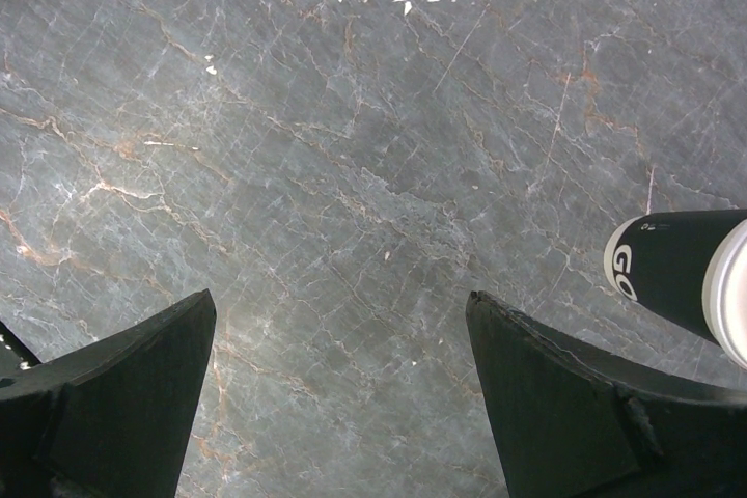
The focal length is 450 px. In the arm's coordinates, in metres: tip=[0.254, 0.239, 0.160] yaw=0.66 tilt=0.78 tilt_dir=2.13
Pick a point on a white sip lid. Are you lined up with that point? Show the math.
White sip lid: at (745, 280)
Where the gripper would land if it went straight down: (319, 250)
Error right in the image: about 0.190 m
Error up in the image: about -0.003 m
Image right, in the arm's axes = (cos(yaw), sin(yaw)) = (cos(0.66), sin(0.66)) = (0.790, 0.613)
Image up, in the arm's axes = (-sin(yaw), cos(yaw)) = (-0.613, 0.790)
Move = error right * image right + error up * image up = 0.190 * (0.790, 0.613) + (-0.003) * (-0.613, 0.790) = (0.152, 0.114) m
New position = tip + move = (0.254, 0.239) + (0.152, 0.114) = (0.406, 0.353) m
Distance to move = sqrt(0.152^2 + 0.114^2) = 0.190 m
Lined up (within 0.02 m)? 0.190 >= 0.02, so no
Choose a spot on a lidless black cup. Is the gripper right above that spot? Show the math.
Lidless black cup: at (693, 261)
Where the gripper would land if it went straight down: (319, 250)
Error right in the image: about 0.192 m
Error up in the image: about 0.001 m
Image right, in the arm's axes = (cos(yaw), sin(yaw)) = (cos(0.66), sin(0.66)) = (0.790, 0.613)
Image up, in the arm's axes = (-sin(yaw), cos(yaw)) = (-0.613, 0.790)
Move = error right * image right + error up * image up = 0.192 * (0.790, 0.613) + 0.001 * (-0.613, 0.790) = (0.151, 0.118) m
New position = tip + move = (0.254, 0.239) + (0.151, 0.118) = (0.405, 0.357) m
Distance to move = sqrt(0.151^2 + 0.118^2) = 0.192 m
Lined up (within 0.02 m)? 0.192 >= 0.02, so no
